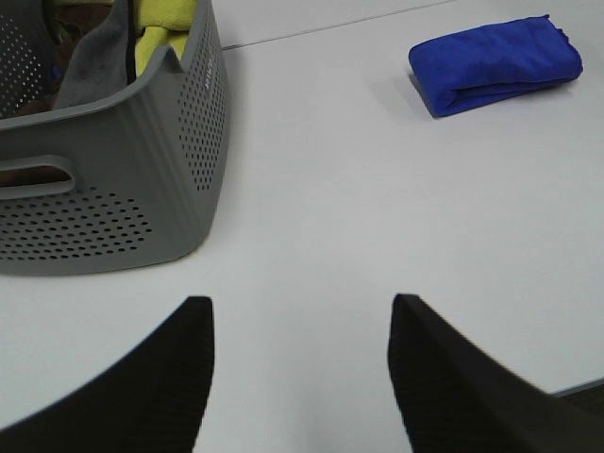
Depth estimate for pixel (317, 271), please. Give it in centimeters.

43.1 cm

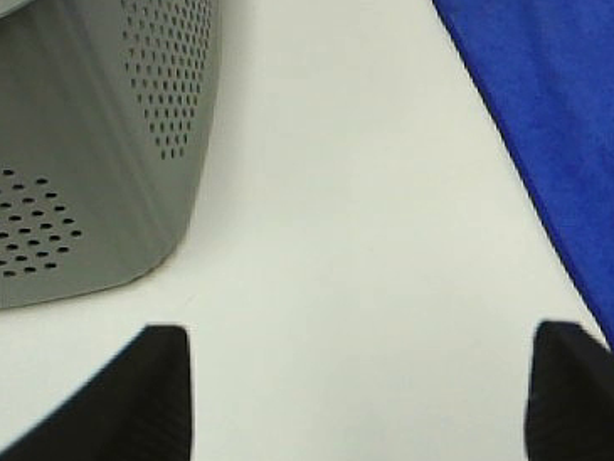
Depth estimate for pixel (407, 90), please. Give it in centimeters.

51.9 cm

